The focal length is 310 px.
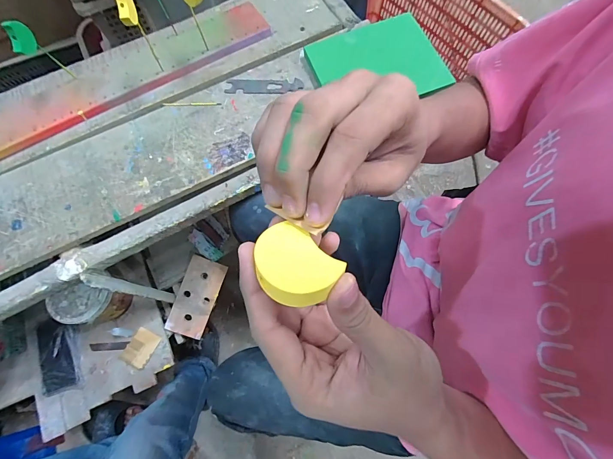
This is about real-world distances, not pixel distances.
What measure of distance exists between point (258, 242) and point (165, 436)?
1.847 feet

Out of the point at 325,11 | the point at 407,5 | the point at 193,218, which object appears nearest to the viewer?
the point at 193,218

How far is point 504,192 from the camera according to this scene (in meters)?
0.267

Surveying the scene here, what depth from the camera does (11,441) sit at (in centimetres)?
86.1

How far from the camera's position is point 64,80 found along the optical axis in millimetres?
569

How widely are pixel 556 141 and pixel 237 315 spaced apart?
39.86 inches

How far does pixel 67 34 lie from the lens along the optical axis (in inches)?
41.22

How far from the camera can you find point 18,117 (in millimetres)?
549

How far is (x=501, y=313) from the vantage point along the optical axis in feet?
0.803

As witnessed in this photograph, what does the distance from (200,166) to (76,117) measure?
0.801 feet

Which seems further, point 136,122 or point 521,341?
point 136,122

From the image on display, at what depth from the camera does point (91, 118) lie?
54.7cm

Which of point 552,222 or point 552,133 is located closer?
point 552,222

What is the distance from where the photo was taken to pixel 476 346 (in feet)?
0.859

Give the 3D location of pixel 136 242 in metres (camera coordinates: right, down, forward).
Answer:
(-0.275, 0.020, 0.505)

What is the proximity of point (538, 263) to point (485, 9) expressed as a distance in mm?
1164

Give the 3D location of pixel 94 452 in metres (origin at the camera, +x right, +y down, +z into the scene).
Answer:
(-0.496, 0.522, 0.730)

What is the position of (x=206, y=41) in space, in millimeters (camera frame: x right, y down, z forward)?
(-180, -339, 563)

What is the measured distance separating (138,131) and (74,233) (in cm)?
20.0

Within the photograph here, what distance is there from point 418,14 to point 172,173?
1180 mm

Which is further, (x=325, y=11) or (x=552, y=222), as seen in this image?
(x=325, y=11)

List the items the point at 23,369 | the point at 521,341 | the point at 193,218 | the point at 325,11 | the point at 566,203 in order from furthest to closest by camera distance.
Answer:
the point at 23,369 → the point at 325,11 → the point at 193,218 → the point at 521,341 → the point at 566,203

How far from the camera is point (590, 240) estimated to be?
178 millimetres
